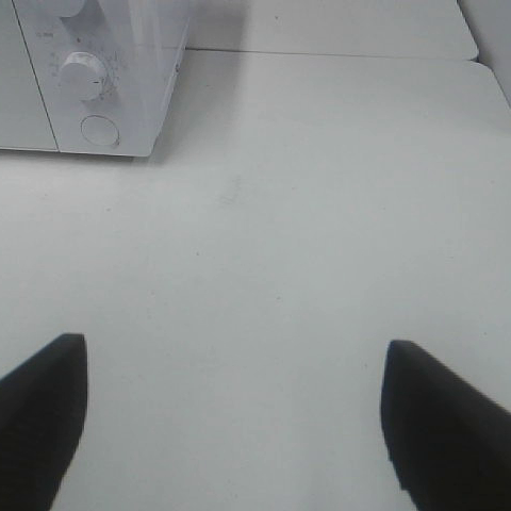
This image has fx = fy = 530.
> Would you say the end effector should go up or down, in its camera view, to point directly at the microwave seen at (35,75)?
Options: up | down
up
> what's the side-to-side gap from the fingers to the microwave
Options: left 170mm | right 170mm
left 170mm
